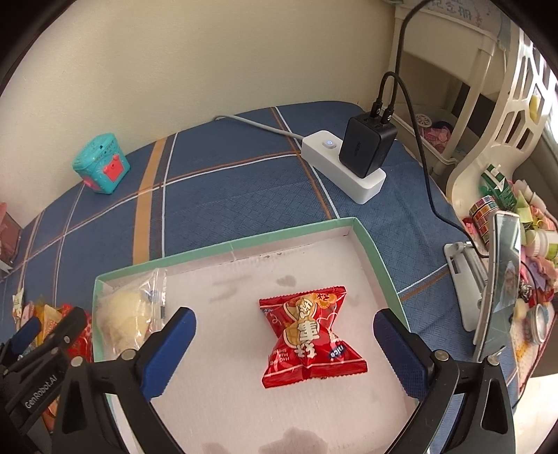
How far into the scene is the spot at pixel (260,274), counting from the camera (cm)? Leave out the unit. Answer: 20.3
Kindly provide the distance between the shallow box seen at (370,244) and the spot at pixel (384,81). (Unit: cm) Leave out the unit. Answer: 15.6
